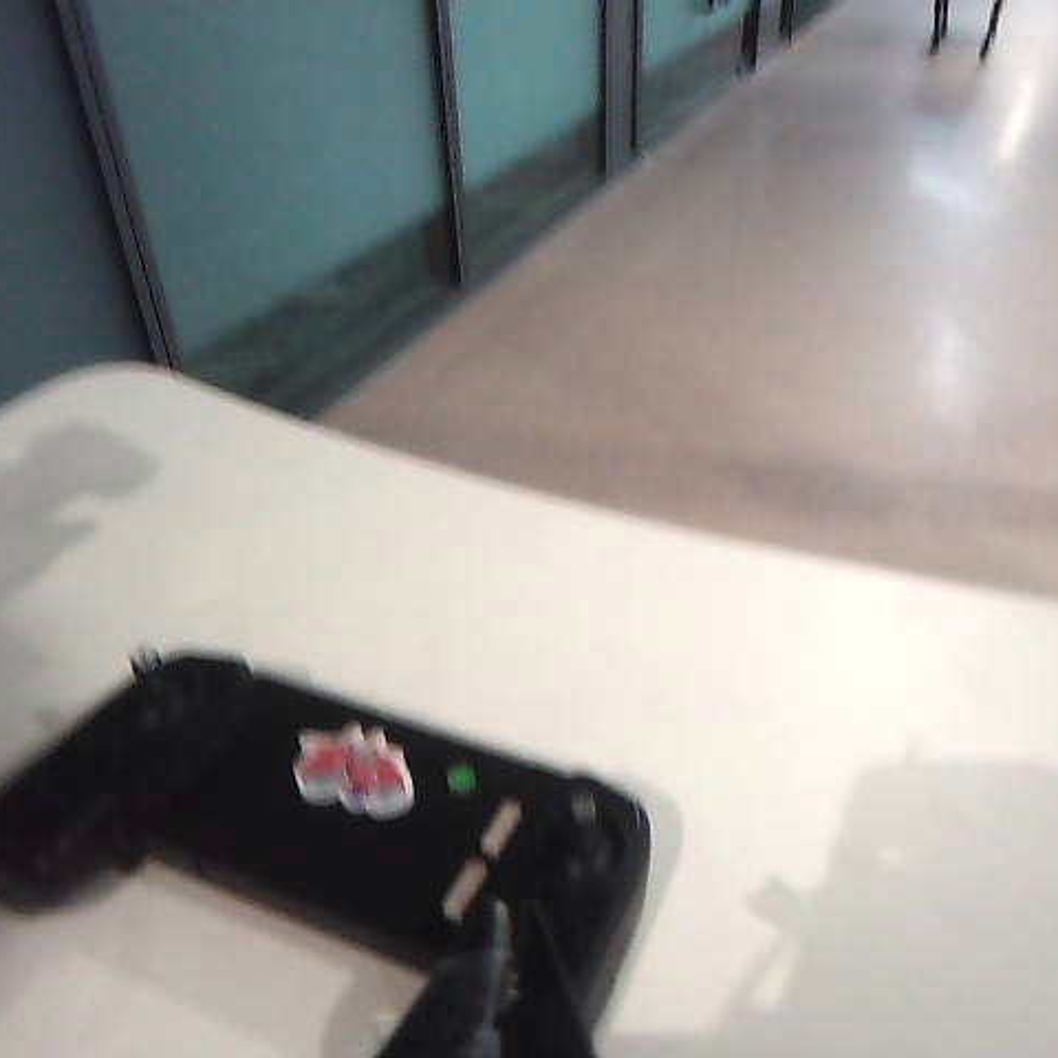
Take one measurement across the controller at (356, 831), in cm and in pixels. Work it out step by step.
Real size ≈ 21.4 cm
Edge pixels: (30, 764), (643, 890)
Size in pixels = √((643 − 30)² + (890 − 764)²) = 626 px
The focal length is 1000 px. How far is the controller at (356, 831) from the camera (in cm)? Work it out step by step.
Depth = focal length × real size / size in pixels = 1000 × 21.4 / 626 = 34.2 cm
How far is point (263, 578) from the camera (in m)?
0.490
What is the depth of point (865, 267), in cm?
258.7
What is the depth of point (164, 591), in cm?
48.2
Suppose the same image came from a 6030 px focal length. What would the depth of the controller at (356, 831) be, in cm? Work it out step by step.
Depth = focal length × real size / size in pixels = 6030 × 21.4 / 626 = 206.1 cm
